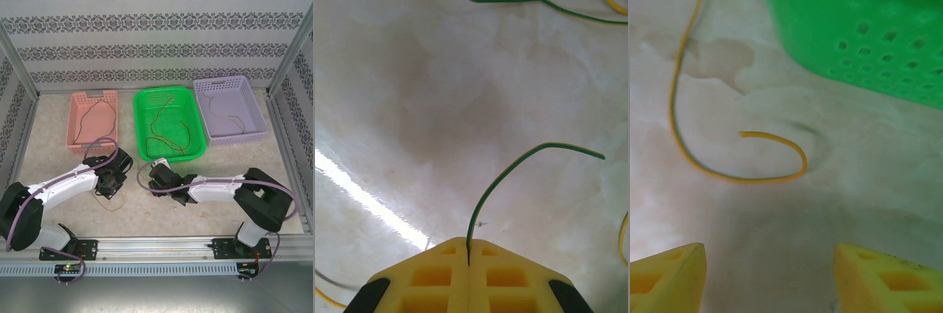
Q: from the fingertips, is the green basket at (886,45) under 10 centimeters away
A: Yes
